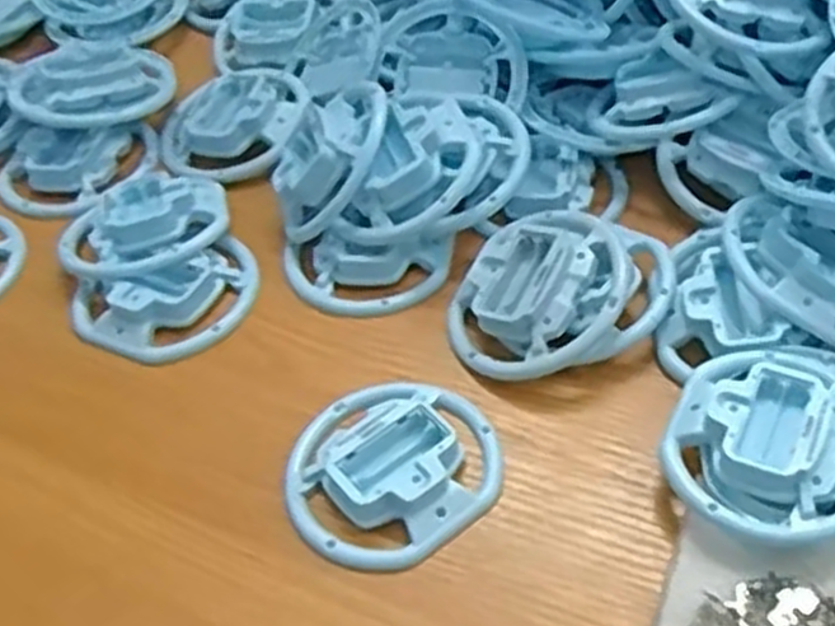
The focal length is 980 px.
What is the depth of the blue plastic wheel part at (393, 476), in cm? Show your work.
Endpoints: (283, 475), (503, 474)
Physical span ≈ 10.8 cm
Apparent span = √((503 − 283)² + (475 − 474)²) = 220 px
Depth = focal length × physical span ÷ apparent span = 980 × 10.8 ÷ 220 = 48.1 cm
